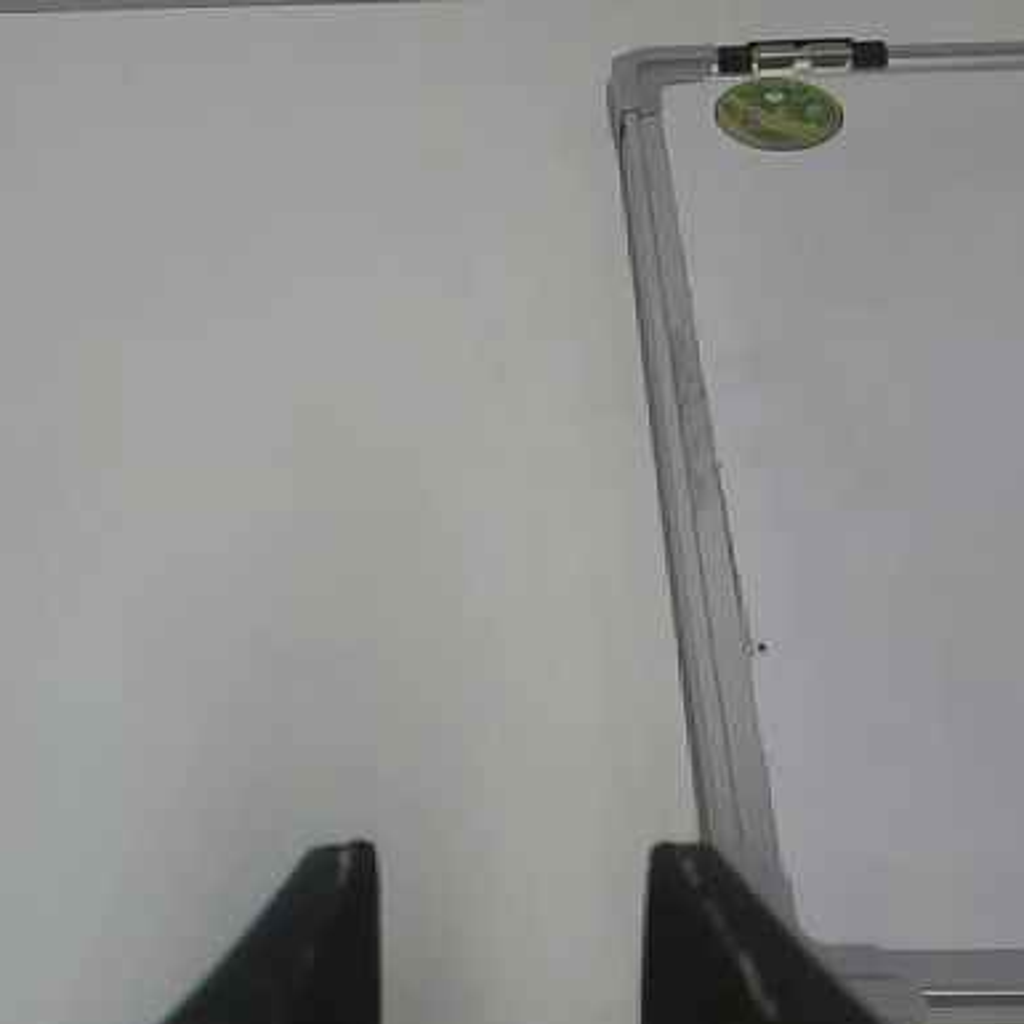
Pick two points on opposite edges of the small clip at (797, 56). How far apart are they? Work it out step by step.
Real span ≈ 8.0 cm
Endpoints: (716, 59), (886, 54)
Span in pixels = √((886 − 716)² + (59 − 54)²) = 170 px
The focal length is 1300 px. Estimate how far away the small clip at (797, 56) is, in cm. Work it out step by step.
Distance = focal length × real span / span in pixels = 1300 × 8.0 / 170 = 61.2 cm
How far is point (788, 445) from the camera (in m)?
0.472
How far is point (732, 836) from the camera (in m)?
0.377
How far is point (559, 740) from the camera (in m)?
0.406
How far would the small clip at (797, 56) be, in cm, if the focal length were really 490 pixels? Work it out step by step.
Distance = focal length × real span / span in pixels = 490 × 8.0 / 170 = 23.1 cm
